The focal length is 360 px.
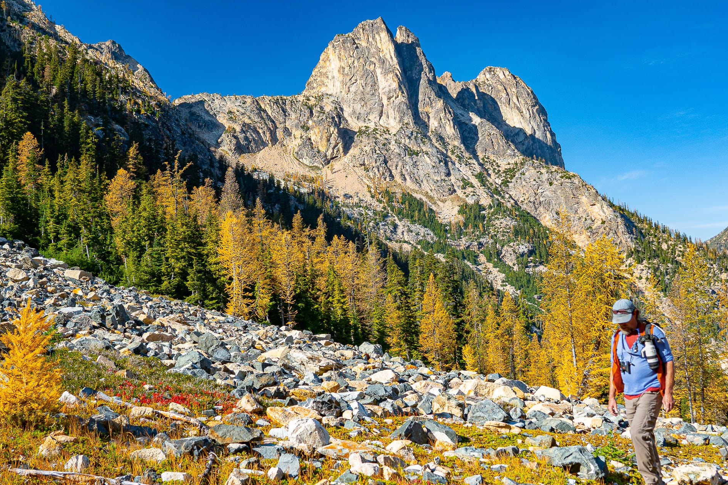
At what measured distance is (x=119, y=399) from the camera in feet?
28.0

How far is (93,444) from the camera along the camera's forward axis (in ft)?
19.1

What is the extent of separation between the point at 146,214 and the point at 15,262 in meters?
18.7

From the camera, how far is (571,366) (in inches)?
835

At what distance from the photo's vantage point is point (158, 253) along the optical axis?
39.8m

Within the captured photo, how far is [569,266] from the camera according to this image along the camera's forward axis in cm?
2246

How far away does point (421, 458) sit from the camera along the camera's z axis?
7108 mm

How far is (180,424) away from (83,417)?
1.69 m

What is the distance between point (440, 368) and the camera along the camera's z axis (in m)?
42.5

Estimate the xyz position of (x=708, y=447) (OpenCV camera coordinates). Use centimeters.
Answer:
(928, 553, 966)

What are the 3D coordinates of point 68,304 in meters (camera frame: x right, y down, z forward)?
(-14.71, 3.09, 18.16)

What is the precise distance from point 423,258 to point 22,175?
63437 millimetres

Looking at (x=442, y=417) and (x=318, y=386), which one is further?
(x=318, y=386)

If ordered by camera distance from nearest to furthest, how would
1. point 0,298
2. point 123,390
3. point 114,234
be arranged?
point 123,390, point 0,298, point 114,234

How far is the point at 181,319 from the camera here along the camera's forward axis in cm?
2183

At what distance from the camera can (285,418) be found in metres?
8.81

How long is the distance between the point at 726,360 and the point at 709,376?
115 inches

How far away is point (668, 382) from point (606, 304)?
17.7 m

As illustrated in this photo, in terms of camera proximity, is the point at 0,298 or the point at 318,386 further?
the point at 0,298

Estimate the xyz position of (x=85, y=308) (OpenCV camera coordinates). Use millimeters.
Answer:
(-13758, 3279, 18022)

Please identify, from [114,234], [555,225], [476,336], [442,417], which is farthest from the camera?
[476,336]

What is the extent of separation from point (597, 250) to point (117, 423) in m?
23.9

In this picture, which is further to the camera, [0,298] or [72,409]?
[0,298]
